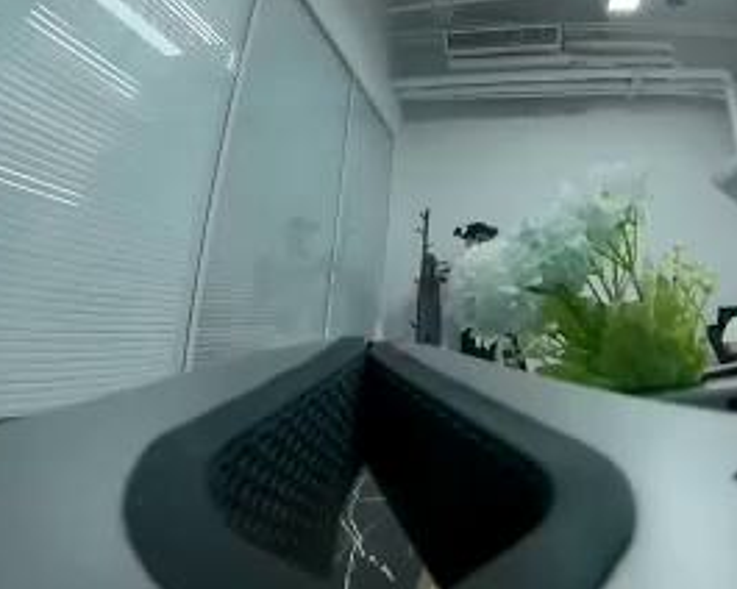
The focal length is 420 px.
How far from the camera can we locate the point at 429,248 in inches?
129.15

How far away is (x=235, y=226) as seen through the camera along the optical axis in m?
1.398

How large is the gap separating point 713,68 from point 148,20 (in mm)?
3912

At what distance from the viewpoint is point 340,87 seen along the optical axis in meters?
2.065

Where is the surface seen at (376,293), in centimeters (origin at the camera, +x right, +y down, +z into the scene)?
(6.0, -0.7, 312.8)

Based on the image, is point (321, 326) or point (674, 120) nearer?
point (321, 326)

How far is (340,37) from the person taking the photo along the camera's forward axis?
6.301ft

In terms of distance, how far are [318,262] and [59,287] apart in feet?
4.455

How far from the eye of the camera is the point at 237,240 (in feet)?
4.705

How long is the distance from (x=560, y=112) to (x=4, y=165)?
3.558 m

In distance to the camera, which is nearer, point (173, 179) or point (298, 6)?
point (173, 179)

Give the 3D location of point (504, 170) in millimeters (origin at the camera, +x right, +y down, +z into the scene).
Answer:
(1100, -941, 3161)

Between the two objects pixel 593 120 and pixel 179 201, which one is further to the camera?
pixel 593 120

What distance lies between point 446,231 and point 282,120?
1.958 m

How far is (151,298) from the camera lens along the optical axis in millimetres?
1117

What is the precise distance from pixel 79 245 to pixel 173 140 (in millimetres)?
401

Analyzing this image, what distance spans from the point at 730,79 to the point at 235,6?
3470 millimetres

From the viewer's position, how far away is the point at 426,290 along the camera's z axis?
2.903 metres

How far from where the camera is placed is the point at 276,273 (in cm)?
172.2

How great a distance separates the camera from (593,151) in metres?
3.000

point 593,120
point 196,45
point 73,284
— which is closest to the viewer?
point 73,284

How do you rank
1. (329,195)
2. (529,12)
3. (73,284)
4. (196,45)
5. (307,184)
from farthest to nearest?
1. (529,12)
2. (329,195)
3. (307,184)
4. (196,45)
5. (73,284)

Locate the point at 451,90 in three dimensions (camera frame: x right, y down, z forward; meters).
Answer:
(0.657, -1.528, 2.896)
